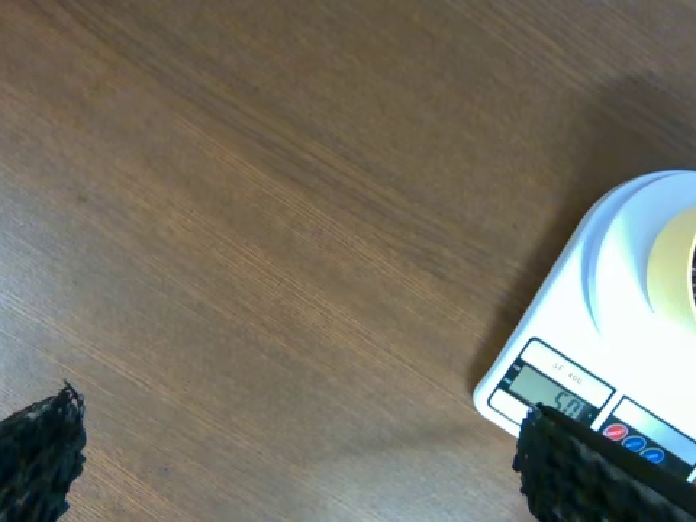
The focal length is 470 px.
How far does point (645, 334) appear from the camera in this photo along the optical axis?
0.313 metres

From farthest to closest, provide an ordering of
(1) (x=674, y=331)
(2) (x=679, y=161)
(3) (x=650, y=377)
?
1. (2) (x=679, y=161)
2. (3) (x=650, y=377)
3. (1) (x=674, y=331)

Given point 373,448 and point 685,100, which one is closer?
point 373,448

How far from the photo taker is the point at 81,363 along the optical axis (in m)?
0.296

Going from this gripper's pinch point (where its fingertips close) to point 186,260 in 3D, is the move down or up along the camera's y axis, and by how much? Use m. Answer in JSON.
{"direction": "up", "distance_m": 0.034}

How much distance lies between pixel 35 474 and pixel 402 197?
284 mm

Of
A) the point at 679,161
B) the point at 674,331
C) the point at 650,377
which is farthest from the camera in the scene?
the point at 679,161

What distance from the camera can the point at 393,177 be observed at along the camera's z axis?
332 mm

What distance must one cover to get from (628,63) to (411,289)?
235 mm

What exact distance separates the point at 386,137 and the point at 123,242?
19.3cm

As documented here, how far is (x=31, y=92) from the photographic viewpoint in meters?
0.299

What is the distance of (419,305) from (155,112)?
8.81 inches

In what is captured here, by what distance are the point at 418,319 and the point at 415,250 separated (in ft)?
0.158

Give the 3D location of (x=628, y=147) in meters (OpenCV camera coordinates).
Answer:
(0.204, -0.083, 0.359)

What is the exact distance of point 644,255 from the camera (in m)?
0.312

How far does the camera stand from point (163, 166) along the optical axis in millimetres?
309

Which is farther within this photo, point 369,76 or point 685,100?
point 685,100

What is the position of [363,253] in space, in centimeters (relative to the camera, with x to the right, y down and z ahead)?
(1.0, -0.5, 32.6)

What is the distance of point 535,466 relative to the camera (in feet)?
0.319

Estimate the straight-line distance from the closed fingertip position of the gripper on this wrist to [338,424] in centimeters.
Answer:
23.6

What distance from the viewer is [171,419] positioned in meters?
0.303

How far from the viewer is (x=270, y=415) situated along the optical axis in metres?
0.312

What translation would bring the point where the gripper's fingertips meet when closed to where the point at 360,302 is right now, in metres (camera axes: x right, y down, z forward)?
(0.016, -0.006, 0.230)

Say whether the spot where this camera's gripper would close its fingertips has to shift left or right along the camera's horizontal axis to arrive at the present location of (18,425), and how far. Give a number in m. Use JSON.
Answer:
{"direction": "left", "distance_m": 0.046}

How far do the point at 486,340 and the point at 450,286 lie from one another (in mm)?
45

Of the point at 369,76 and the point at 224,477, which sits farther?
the point at 369,76

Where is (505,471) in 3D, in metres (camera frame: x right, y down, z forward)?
(0.108, 0.146, 0.333)
